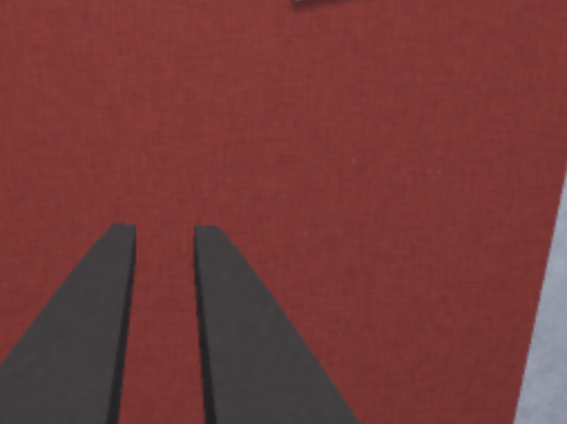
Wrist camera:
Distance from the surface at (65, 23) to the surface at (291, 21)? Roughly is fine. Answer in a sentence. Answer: A straight line from the surface at (291, 21) to the surface at (65, 23) would be 16 centimetres long.
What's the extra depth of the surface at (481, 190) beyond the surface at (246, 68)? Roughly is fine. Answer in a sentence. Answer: The surface at (481, 190) is more remote from the camera than the surface at (246, 68) by 8 centimetres.
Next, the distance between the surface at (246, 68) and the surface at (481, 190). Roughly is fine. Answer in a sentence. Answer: Measured in 3D, the distance from the surface at (246, 68) to the surface at (481, 190) is 22 centimetres.
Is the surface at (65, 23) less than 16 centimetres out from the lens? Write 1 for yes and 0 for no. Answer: 0
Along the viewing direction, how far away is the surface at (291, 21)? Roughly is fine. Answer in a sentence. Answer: Along the camera's viewing axis, the surface at (291, 21) is 38 centimetres out.
